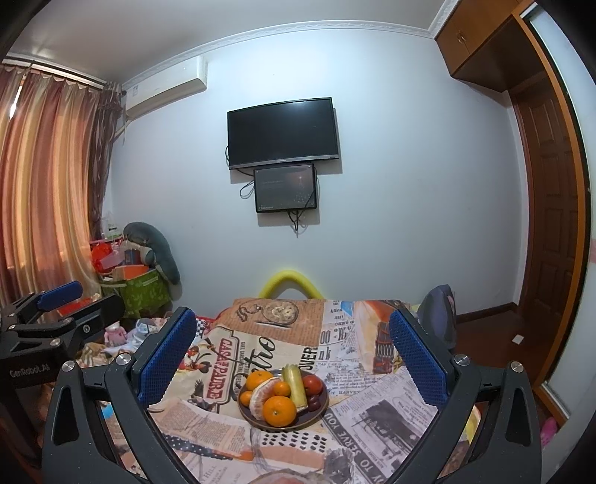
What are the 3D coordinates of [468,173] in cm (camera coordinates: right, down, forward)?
(132.5, -54.9, 128.3)

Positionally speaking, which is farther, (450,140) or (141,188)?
(141,188)

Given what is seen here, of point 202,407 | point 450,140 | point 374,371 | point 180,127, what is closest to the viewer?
point 202,407

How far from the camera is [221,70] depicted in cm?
139.0

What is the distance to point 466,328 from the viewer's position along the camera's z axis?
138.7cm

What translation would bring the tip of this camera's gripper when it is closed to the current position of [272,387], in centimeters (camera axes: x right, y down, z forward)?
(-4.1, 25.4, 28.0)

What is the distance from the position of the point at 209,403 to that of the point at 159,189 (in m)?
1.71

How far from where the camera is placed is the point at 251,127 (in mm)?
1390

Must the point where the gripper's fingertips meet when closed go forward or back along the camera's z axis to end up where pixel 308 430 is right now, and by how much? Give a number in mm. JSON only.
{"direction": "forward", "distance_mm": 204}

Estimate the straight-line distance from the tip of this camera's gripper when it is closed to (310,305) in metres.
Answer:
0.75

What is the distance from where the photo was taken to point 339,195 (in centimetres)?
145.9

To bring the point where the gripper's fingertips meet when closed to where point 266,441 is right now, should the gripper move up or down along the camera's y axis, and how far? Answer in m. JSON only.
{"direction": "down", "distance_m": 0.322}

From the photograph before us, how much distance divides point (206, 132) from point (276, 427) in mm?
1782

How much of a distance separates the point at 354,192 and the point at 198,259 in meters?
1.23

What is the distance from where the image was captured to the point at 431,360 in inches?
2.91

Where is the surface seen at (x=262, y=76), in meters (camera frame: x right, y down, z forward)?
(-0.220, -1.268, 1.370)

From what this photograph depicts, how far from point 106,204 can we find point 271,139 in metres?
1.70

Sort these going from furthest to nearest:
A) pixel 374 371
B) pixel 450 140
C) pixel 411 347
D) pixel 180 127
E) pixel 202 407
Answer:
pixel 180 127
pixel 450 140
pixel 374 371
pixel 202 407
pixel 411 347

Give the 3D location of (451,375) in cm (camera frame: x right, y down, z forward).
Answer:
(6.2, 5.0, 6.2)

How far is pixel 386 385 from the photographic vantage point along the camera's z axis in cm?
42.8

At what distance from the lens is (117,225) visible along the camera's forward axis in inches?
67.22

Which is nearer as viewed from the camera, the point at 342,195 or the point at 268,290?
the point at 342,195

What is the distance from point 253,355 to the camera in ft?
2.03

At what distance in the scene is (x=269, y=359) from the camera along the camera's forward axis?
606 mm

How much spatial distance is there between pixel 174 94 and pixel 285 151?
1.13 m

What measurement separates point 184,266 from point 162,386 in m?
1.80

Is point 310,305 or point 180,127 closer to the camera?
point 310,305
